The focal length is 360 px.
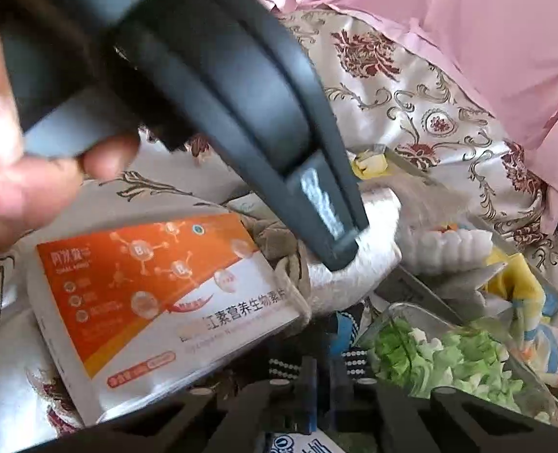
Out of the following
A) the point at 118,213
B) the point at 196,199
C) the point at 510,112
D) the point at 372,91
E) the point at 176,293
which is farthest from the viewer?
the point at 510,112

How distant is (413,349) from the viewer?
0.604 feet

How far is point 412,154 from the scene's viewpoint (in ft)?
1.75

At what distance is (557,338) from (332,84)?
0.48 meters

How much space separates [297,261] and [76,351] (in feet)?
0.45

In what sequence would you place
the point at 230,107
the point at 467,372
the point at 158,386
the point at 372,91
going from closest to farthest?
the point at 230,107, the point at 158,386, the point at 467,372, the point at 372,91

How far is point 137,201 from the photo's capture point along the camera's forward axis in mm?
237

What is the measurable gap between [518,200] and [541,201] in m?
0.08

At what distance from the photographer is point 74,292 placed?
0.13 meters

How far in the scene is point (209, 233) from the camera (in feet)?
0.67

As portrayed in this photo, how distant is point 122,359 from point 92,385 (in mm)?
17

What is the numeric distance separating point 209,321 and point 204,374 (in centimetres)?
2.5

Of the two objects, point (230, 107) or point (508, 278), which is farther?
point (508, 278)

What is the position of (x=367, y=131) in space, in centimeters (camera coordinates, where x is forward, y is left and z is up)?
(53.5, -13.2, 15.0)

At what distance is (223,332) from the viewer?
0.16 m

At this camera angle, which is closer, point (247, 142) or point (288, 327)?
point (247, 142)

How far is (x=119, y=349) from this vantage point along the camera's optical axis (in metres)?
0.12

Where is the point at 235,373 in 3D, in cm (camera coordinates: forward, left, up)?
(17.5, 2.4, -7.5)

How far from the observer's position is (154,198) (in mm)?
247

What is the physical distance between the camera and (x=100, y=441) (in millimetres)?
57

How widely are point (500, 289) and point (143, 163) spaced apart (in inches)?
11.55

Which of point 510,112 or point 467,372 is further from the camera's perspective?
point 510,112

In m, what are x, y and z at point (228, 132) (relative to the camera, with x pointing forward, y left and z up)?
(0.073, 0.011, 0.020)
